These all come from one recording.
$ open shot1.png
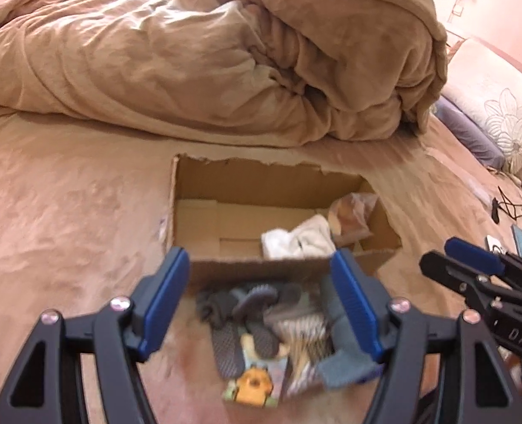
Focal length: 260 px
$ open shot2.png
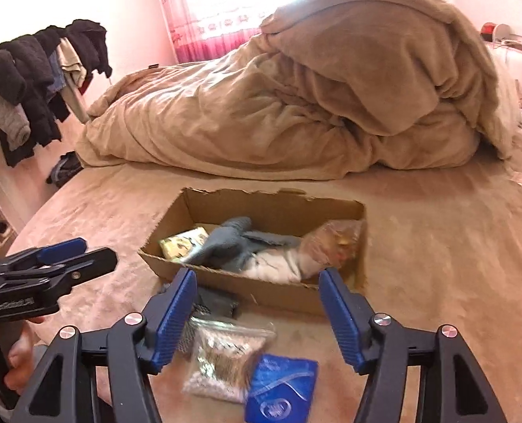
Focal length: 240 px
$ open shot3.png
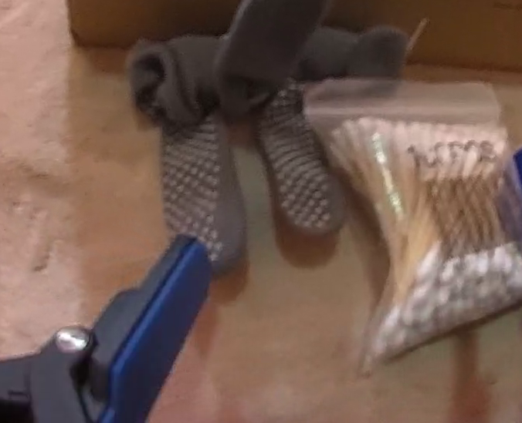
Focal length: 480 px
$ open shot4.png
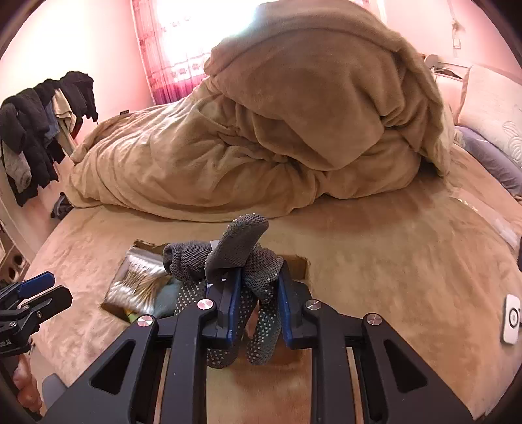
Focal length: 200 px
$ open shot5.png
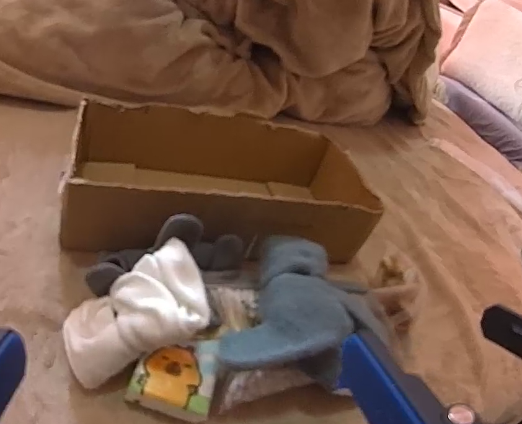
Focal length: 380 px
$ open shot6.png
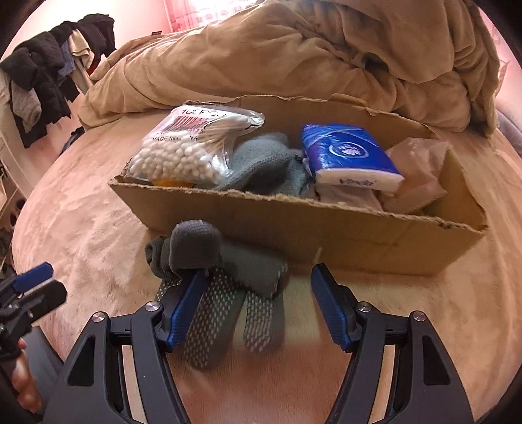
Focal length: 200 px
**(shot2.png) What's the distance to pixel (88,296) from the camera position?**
0.299 m

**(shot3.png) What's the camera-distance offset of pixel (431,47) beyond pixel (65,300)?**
0.047 m

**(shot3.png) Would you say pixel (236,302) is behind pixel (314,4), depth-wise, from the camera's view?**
Yes

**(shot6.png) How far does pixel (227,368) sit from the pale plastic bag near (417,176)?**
0.169 m

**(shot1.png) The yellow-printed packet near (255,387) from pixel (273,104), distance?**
0.405 m

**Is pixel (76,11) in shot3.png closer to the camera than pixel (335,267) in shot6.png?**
No

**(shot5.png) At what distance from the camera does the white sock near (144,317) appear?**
0.182 m

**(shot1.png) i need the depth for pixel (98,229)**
0.256 m

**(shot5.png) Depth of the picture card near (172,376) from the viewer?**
0.192 m

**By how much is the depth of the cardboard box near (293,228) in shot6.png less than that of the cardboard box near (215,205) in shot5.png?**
0.155 m

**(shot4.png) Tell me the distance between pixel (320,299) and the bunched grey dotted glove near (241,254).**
0.188 m

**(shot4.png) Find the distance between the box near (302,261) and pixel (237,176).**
0.207 m

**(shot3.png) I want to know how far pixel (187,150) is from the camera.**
0.157 m

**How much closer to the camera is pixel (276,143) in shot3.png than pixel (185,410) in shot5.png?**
0.033 m

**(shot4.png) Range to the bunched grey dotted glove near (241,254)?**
0.100 m

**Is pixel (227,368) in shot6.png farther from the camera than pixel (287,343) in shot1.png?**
No

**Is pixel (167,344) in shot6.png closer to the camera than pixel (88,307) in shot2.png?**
Yes

